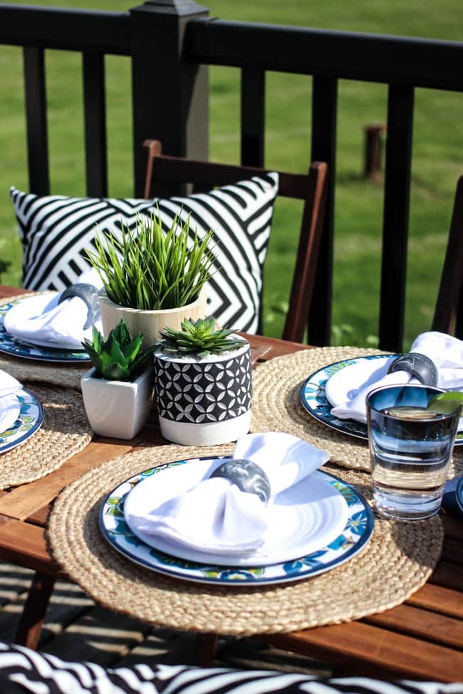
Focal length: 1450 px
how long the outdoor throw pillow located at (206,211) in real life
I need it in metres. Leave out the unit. 0.41
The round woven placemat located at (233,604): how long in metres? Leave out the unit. 0.35
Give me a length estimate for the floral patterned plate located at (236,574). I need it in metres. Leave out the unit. 0.25
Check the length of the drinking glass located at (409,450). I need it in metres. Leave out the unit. 0.14
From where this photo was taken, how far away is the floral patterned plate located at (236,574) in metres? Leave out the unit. 1.37
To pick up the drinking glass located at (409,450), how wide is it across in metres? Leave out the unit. 0.08
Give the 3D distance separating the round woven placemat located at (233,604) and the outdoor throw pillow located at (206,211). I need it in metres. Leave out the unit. 1.15
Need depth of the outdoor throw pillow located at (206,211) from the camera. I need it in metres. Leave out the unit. 2.39
